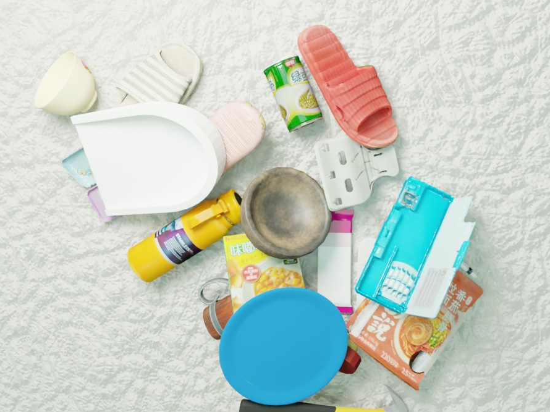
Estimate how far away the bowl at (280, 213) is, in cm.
99.6
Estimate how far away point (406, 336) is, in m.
0.987
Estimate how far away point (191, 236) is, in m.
1.003
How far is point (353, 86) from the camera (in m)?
0.931
